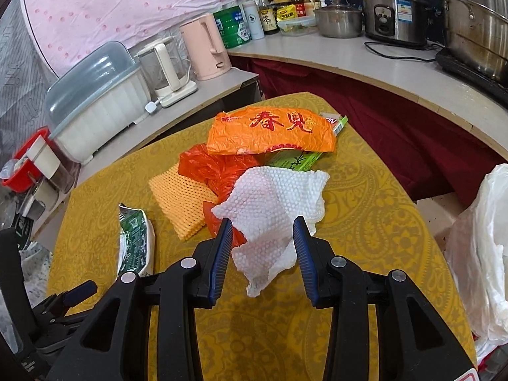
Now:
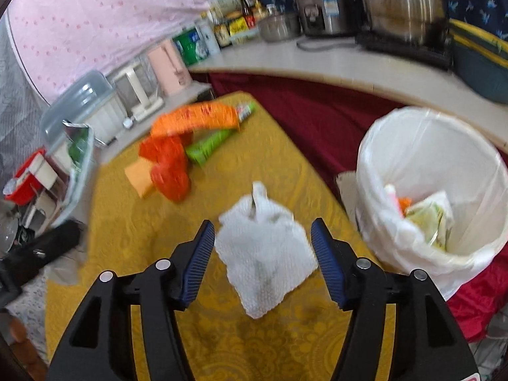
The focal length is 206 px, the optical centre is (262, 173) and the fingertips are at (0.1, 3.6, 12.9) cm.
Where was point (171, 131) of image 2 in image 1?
[245, 147]
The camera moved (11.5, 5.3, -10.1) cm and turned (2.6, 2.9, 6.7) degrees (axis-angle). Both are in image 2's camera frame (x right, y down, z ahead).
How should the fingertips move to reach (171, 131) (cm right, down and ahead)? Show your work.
Same point in image 1: (245, 147)
Lens distortion: too large to triangulate
Depth ≈ 29.6 cm
Right of the camera ≈ -14.3 cm
Down from the camera ≈ -6.6 cm
From the fingertips = (right, down, depth) - fingertips = (-14.3, -6.6, 29.6) - (0.1, 3.6, 12.9) = (-14.4, -10.2, 16.7) cm
Between the fingers? no
